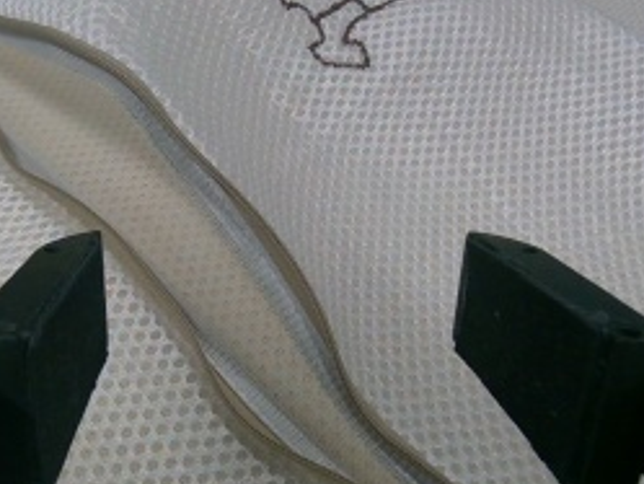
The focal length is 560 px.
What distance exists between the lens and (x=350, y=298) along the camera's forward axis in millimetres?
155

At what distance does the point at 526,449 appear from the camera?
0.14 m

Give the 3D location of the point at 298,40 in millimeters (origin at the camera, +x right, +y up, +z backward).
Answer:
(-8, 66, -183)

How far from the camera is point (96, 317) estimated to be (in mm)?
87

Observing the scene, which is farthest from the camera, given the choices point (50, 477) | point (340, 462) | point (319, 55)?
point (319, 55)

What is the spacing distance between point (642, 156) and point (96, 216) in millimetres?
175

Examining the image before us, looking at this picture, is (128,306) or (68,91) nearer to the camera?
(128,306)

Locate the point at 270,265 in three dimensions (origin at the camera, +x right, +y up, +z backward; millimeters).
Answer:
(-13, -6, -136)

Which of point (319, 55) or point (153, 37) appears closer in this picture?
point (153, 37)

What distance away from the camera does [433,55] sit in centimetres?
19.6

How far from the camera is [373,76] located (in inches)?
7.44

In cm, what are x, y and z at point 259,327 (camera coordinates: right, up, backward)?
(-1.6, -2.2, -14.4)

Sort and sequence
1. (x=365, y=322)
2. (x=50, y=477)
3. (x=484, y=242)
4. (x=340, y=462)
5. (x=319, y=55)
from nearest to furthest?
(x=50, y=477) < (x=484, y=242) < (x=340, y=462) < (x=365, y=322) < (x=319, y=55)

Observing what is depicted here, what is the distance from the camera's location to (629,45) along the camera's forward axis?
0.703 ft

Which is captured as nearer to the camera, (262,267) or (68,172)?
(262,267)

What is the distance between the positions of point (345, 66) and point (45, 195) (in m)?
0.10

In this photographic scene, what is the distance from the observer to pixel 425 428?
0.14 m

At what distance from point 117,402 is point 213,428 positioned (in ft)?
0.08

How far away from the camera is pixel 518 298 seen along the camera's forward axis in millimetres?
87

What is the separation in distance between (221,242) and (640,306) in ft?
0.39

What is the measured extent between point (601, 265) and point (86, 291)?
153mm

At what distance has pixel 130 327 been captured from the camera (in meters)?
0.14
